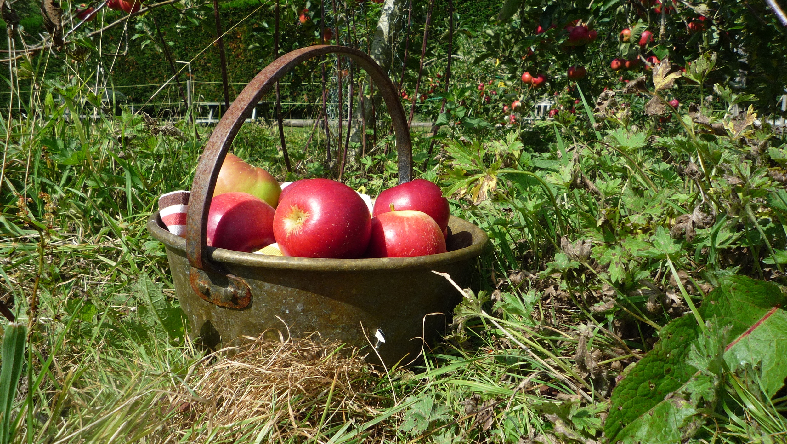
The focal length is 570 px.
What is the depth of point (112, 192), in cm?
73.6
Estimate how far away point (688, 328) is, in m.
0.38
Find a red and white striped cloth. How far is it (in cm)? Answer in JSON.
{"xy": [174, 211], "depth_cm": 53.6}
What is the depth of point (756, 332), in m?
0.38
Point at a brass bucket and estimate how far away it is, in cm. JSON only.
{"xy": [305, 281], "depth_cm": 42.3}
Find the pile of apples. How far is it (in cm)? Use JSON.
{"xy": [323, 216], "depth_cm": 45.5}
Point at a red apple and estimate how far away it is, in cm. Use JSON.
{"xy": [322, 220], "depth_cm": 45.4}
